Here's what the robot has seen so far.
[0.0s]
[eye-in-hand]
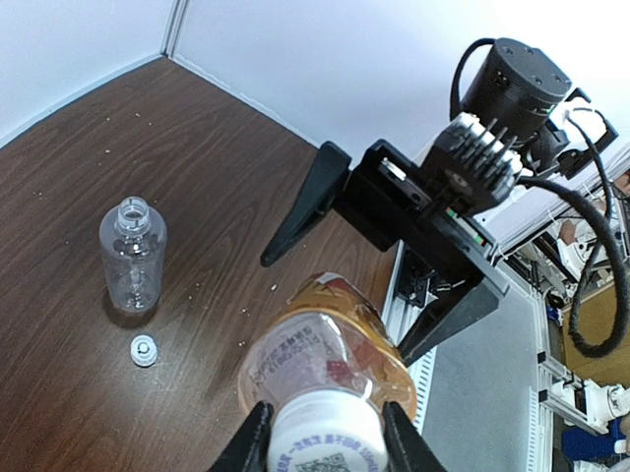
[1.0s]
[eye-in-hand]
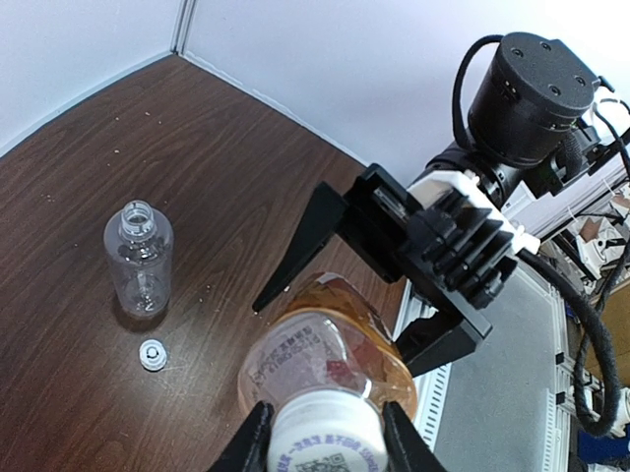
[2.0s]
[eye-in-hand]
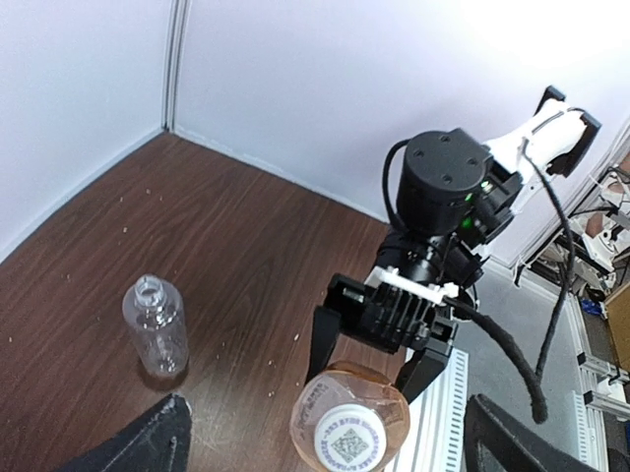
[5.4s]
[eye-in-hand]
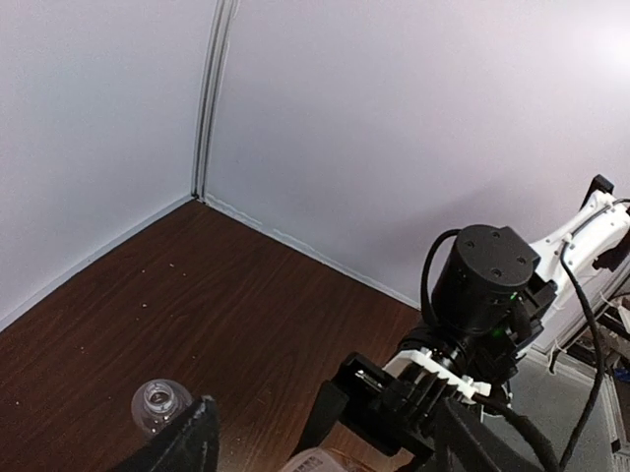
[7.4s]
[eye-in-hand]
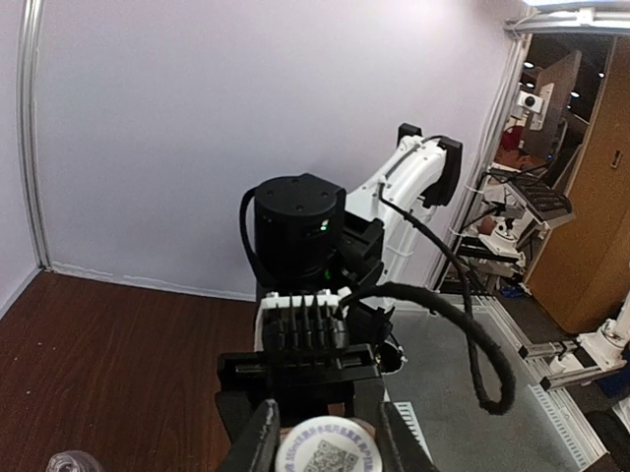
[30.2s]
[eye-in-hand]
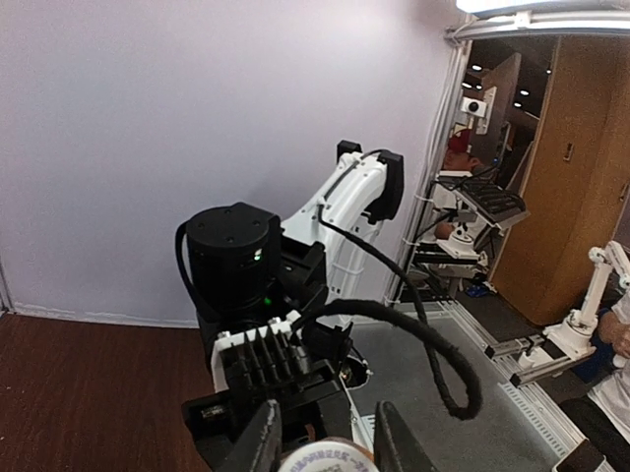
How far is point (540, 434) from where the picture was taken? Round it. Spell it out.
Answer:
Fifty-two centimetres.
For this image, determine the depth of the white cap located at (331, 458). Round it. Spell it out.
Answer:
Eight centimetres.
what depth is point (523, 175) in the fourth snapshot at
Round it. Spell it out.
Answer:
Fifty-four centimetres.
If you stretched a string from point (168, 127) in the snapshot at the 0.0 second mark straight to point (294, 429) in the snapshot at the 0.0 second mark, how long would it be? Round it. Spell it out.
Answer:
Sixty-one centimetres.
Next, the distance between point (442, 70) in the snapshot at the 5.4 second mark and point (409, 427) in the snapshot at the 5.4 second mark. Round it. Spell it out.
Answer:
Fifty-seven centimetres.
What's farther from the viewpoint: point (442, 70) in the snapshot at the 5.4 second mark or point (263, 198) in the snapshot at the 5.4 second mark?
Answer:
Point (263, 198) in the snapshot at the 5.4 second mark.
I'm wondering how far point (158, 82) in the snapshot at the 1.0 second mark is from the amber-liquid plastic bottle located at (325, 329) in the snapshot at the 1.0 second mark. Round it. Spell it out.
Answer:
Sixty-nine centimetres.
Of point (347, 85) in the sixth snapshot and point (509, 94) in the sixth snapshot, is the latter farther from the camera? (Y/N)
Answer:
N.
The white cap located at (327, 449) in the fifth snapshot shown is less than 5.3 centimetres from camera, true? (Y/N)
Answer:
N.
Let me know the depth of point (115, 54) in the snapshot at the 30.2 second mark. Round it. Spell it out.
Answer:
Forty-six centimetres.
